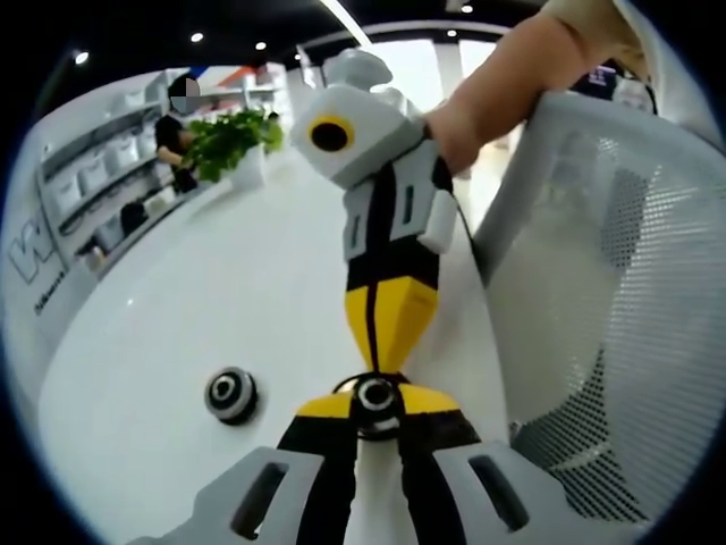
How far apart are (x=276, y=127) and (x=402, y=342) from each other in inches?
32.27

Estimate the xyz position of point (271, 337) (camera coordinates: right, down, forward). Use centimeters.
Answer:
(-8.5, 4.8, 18.8)

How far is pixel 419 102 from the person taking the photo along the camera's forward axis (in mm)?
3918

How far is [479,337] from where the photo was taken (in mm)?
159

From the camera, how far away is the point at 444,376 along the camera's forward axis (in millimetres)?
142

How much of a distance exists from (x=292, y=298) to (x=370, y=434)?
15.1 cm

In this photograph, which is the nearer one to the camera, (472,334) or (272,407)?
(272,407)

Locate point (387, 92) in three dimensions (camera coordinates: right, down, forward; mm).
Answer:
(9, -114, 115)

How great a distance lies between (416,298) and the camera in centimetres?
11.3

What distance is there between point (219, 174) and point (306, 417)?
793 mm

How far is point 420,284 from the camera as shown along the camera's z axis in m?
0.113

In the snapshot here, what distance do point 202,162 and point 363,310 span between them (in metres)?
0.784

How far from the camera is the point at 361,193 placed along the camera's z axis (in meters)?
0.164

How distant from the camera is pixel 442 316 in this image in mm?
180

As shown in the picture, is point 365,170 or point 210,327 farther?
point 210,327

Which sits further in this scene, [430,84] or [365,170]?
[430,84]

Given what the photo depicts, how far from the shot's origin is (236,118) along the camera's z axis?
1.747ft

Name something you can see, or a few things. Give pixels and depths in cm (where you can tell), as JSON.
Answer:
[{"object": "small metal wheel", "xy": [377, 397], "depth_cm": 12.4}, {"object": "white mesh chair", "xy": [600, 285]}]
